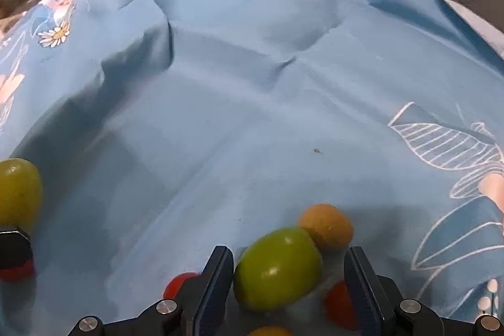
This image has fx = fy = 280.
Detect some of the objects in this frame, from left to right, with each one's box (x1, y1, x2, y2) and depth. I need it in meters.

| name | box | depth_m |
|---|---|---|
| red cherry tomato | [163, 272, 199, 299] | 0.109 |
| small orange-brown fruit | [298, 204, 354, 252] | 0.135 |
| red cherry tomato | [324, 280, 358, 331] | 0.120 |

